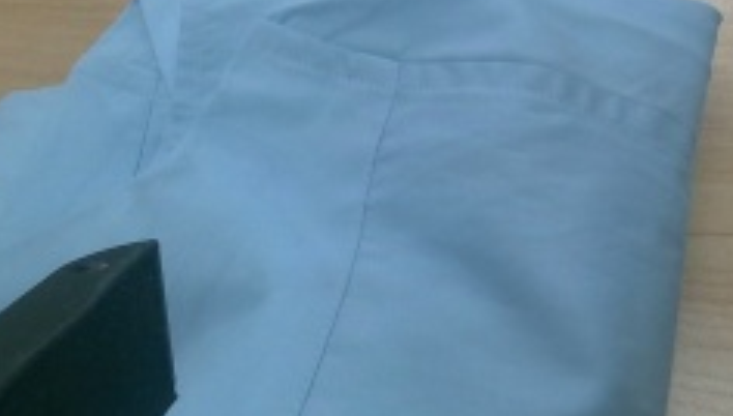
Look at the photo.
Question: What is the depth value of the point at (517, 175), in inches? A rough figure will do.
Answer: about 6 in

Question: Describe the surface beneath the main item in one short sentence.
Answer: It is a light brown surface that looks like wood.

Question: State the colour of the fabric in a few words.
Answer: Light blue

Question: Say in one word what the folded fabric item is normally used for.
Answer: Wearing

